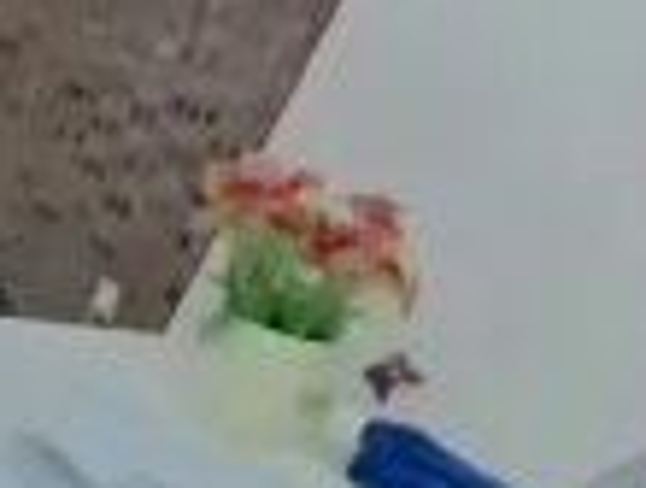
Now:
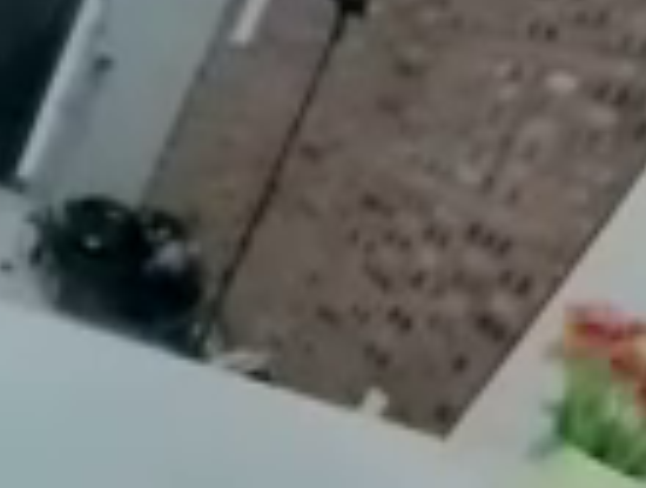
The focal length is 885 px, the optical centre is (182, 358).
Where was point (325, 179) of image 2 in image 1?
[25, 72]
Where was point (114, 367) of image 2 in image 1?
out of view
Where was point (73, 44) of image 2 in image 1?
out of view
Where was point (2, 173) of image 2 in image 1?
out of view
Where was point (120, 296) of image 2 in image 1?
out of view
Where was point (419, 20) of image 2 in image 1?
out of view
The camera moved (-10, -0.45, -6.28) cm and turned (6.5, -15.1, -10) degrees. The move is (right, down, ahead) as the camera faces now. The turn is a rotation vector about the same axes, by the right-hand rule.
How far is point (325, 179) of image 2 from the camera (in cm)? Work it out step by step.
In image 1: (25, 72)
Lens distortion: too large to triangulate
Depth by eye ≈ 295.9 cm
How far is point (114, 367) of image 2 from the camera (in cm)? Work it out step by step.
In image 1: out of view, so can't triangulate
Depth by eye ≈ 62.0 cm
